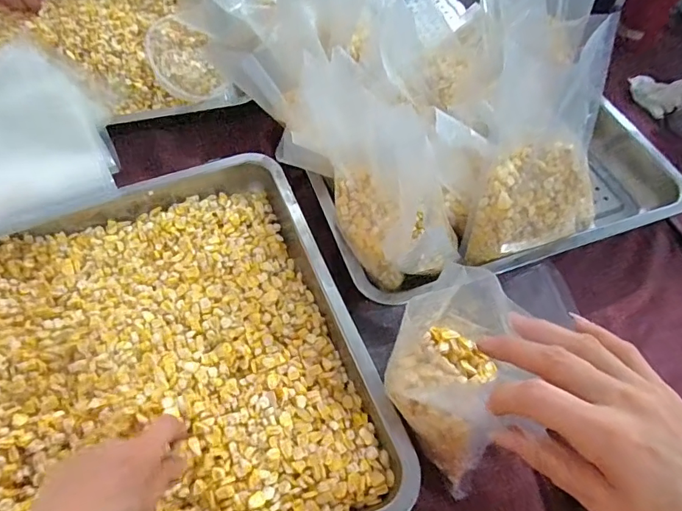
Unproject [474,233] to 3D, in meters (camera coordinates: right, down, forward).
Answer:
(0.129, -0.021, 0.455)

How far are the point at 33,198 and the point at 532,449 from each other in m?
0.527

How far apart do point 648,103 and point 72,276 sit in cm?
73.7

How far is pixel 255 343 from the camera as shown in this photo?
1.407 feet

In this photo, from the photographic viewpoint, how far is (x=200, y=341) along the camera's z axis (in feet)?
1.410

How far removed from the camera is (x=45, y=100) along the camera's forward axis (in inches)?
21.85

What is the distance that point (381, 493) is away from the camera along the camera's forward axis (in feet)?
1.194

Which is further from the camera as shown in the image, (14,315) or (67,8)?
(67,8)

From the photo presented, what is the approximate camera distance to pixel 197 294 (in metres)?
0.448

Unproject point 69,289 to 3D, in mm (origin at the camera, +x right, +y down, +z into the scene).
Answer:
(-265, 33, 451)

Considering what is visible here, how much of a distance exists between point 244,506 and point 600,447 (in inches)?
10.19

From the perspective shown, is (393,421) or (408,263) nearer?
(393,421)

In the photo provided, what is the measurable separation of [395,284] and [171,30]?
1.580 feet

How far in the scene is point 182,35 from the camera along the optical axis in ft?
2.145

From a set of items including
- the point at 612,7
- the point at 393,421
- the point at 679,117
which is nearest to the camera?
the point at 393,421

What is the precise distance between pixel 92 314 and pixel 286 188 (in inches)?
8.92

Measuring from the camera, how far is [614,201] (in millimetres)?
562

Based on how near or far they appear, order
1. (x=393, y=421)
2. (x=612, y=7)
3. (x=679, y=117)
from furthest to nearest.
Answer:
(x=612, y=7) > (x=679, y=117) > (x=393, y=421)

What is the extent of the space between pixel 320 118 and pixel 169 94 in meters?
0.305

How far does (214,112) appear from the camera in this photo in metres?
0.589

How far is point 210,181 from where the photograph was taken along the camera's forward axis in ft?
1.751

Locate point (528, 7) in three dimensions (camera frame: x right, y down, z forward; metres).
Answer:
(0.175, -0.232, 0.444)
